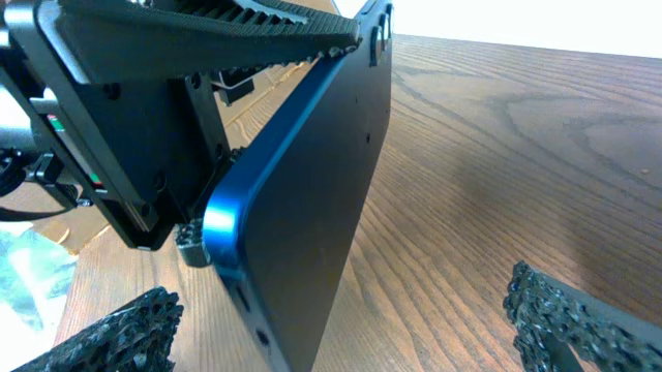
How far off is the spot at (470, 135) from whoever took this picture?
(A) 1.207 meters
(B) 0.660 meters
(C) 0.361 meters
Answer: (C)
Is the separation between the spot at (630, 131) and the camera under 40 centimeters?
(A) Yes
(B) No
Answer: (A)
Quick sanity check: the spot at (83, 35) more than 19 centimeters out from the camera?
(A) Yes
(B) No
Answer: (B)
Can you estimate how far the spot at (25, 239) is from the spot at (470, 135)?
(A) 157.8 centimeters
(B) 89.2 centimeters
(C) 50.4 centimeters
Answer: (B)
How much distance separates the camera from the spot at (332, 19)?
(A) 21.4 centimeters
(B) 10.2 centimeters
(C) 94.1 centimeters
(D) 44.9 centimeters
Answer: (B)
